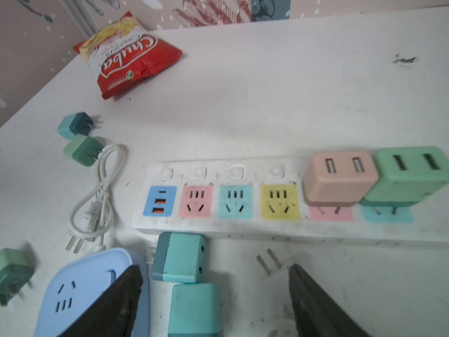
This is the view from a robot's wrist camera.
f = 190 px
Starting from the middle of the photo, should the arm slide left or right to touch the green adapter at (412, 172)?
Right
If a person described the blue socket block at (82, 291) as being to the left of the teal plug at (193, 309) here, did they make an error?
No
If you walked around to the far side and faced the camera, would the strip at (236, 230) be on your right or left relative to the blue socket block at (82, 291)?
Left
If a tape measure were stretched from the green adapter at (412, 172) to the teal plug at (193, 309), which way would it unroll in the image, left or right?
Left
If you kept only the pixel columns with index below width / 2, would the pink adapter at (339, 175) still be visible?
No
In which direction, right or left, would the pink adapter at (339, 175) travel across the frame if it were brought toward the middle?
Left
